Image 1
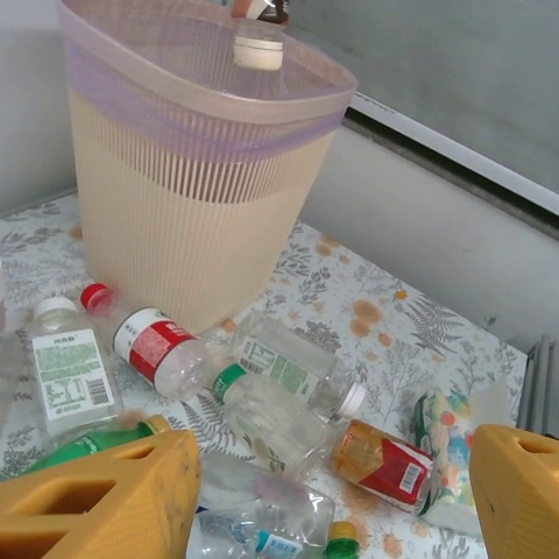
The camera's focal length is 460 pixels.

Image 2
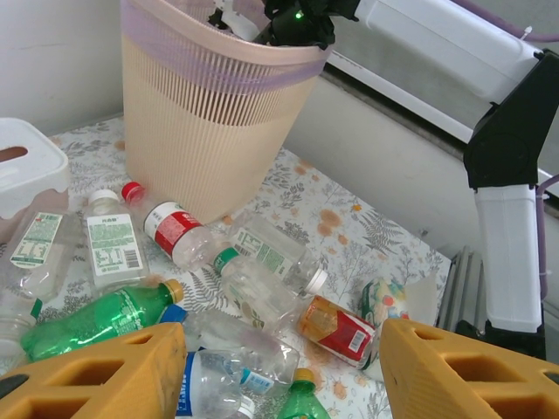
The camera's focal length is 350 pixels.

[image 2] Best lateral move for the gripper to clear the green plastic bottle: right.
